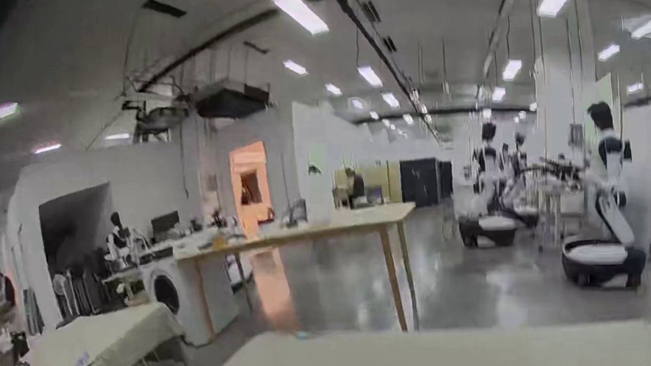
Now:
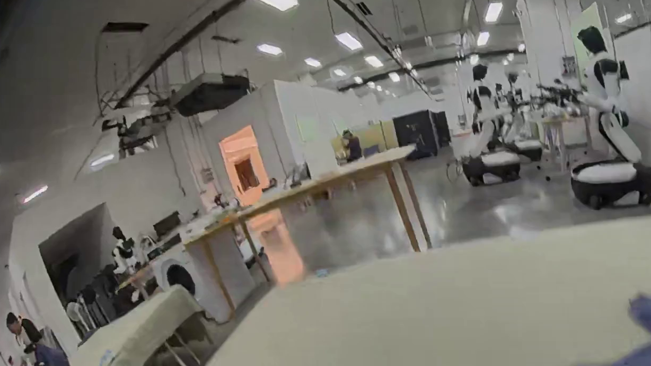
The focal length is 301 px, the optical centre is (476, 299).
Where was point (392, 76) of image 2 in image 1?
[406, 118]
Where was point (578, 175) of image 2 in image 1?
[569, 252]
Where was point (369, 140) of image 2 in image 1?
[374, 180]
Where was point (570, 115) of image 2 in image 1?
[569, 188]
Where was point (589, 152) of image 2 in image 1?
[584, 225]
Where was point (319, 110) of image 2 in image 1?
[330, 139]
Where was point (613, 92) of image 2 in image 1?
[614, 172]
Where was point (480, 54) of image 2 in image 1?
[493, 109]
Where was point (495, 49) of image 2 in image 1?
[509, 106]
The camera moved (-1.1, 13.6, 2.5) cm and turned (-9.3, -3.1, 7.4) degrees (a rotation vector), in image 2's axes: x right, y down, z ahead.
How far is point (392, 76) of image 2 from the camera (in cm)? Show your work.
Same point in image 1: (406, 118)
Lens distortion: too large to triangulate
Estimated depth ≈ 607.7 cm
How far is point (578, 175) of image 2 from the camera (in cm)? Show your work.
Same point in image 1: (569, 252)
Lens distortion: too large to triangulate
Estimated depth ≈ 230.9 cm
